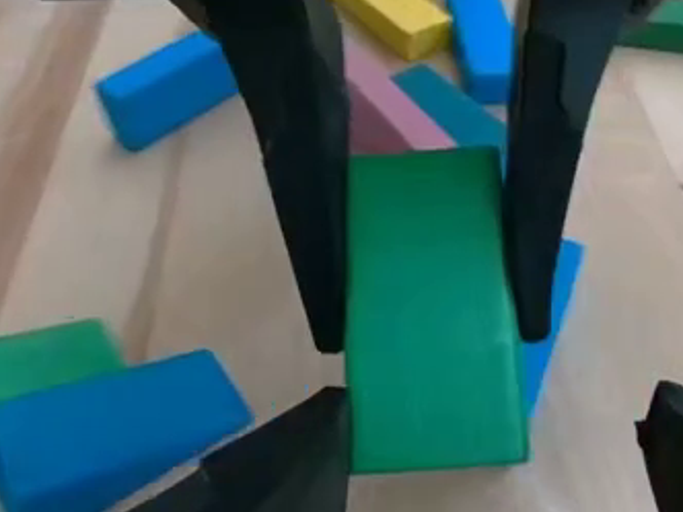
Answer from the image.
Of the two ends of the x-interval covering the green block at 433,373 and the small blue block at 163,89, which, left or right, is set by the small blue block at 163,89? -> Left
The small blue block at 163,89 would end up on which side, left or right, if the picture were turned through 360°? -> Left
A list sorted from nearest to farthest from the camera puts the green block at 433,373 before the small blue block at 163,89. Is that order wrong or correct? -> Correct
